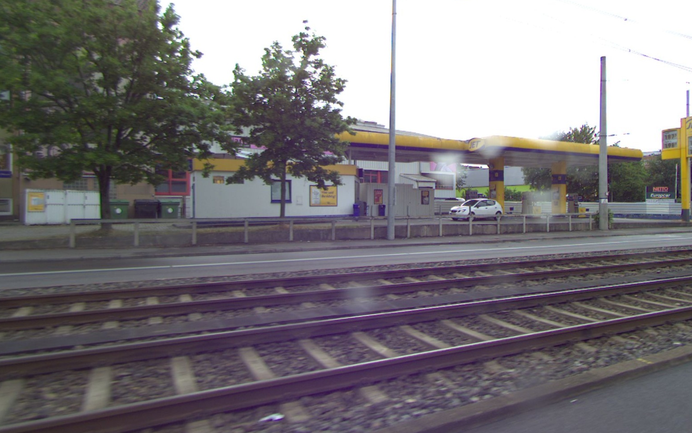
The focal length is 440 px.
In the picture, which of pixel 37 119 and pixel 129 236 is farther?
pixel 129 236

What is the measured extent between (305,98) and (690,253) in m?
14.8

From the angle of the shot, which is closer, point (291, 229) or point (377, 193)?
point (291, 229)

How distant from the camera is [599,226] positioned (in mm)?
27274

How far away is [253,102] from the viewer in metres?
19.1

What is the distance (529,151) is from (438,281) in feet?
89.5

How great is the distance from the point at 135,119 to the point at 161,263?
21.6 feet

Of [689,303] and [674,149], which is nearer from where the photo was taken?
[689,303]

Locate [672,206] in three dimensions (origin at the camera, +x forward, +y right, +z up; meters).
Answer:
(41.35, 31.71, 0.91)

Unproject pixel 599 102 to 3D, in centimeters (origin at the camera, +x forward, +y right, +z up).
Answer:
(2767, 1649, 705)

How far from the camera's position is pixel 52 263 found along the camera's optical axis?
1201 cm

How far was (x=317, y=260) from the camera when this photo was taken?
39.4ft

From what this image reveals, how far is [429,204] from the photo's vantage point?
35163 millimetres

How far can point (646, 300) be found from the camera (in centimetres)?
700

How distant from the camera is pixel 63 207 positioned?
25.4 metres

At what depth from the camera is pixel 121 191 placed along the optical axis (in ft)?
92.6

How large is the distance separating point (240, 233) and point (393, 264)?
9619 mm

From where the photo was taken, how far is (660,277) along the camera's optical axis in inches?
326

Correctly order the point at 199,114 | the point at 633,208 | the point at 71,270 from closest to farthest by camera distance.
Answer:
the point at 71,270
the point at 199,114
the point at 633,208

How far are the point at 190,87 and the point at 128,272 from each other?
349 inches

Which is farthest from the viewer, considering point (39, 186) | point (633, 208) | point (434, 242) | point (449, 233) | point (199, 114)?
point (633, 208)

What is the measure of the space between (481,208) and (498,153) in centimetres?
587

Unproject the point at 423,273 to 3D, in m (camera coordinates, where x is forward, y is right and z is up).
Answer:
(9.68, 1.71, -1.21)
